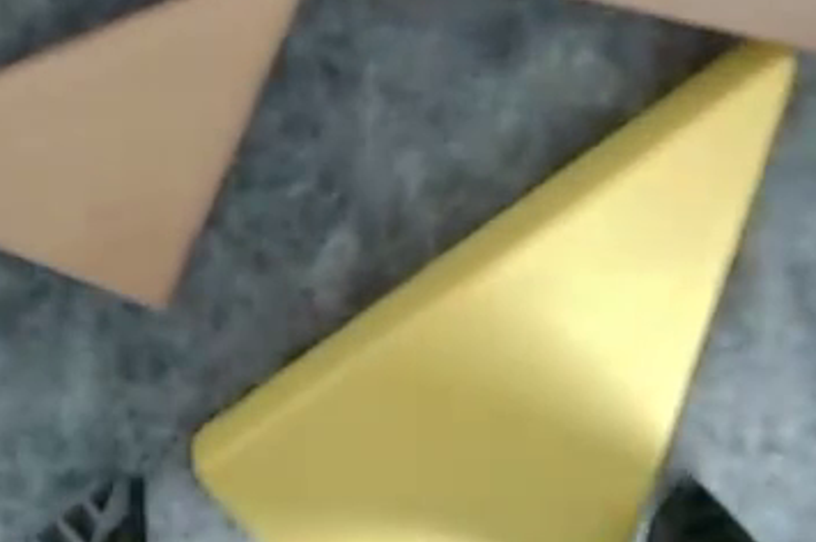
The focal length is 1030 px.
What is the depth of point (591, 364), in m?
0.114
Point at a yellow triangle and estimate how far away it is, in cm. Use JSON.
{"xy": [499, 419], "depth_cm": 11.7}
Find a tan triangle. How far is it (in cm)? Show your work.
Pixel: (77, 143)
Edge pixels: (55, 47), (163, 303)
Span in pixels = √((163 − 55)² + (303 − 47)²) = 278 px
True span ≈ 2.6 cm
Depth = focal length × true span / span in pixels = 1030 × 2.6 / 278 = 9.6 cm
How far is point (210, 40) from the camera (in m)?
0.094
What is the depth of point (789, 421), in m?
0.127
